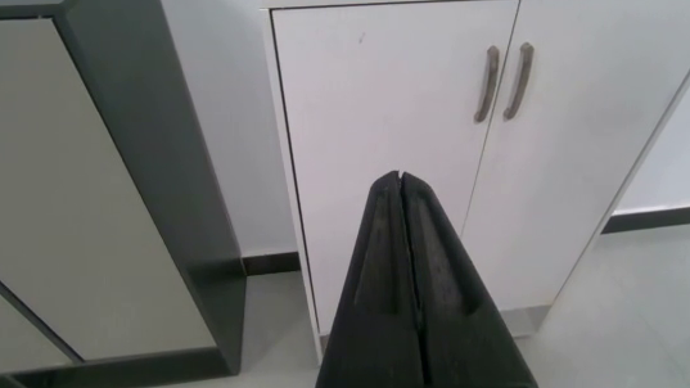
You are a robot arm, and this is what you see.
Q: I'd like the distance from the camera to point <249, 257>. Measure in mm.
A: Depth: 1121 millimeters.
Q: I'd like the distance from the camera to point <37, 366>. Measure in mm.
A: Depth: 834 millimeters.
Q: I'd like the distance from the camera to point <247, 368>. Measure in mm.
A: Depth: 989 millimeters.
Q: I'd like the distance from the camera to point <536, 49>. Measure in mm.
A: Depth: 455 millimeters.
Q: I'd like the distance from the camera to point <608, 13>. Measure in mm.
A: Depth: 432 millimeters.
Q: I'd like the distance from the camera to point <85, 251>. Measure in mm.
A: Depth: 606 millimeters.
